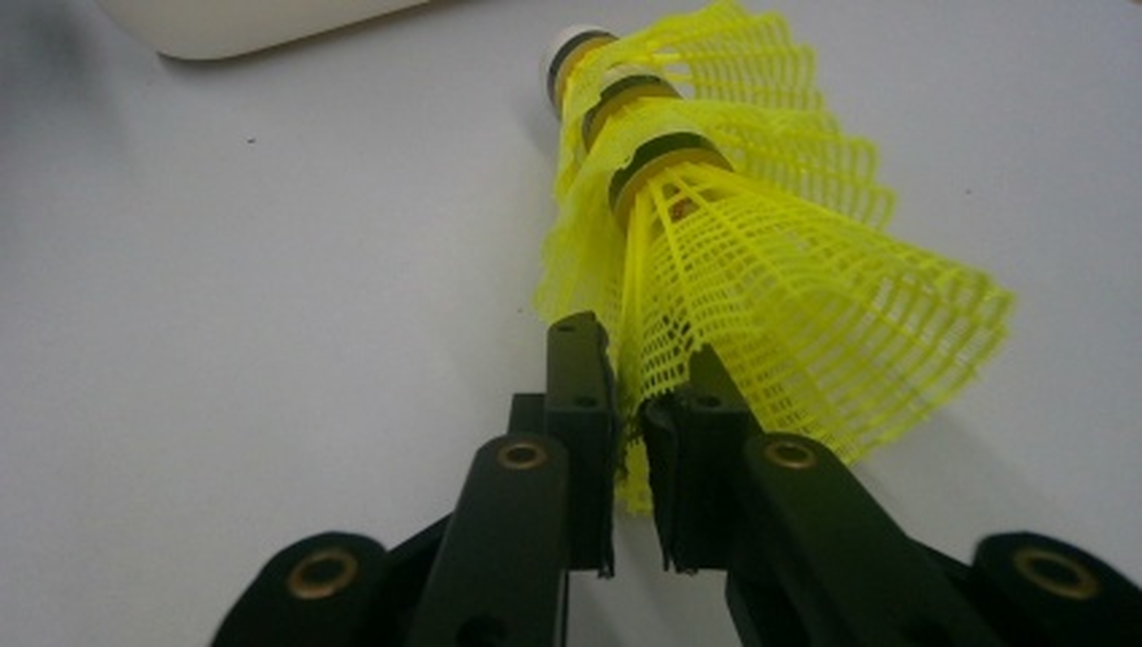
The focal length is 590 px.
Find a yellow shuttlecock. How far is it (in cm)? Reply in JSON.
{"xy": [680, 254], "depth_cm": 9.1}
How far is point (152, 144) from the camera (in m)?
0.179
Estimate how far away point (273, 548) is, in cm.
11.2
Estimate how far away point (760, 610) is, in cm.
6.7
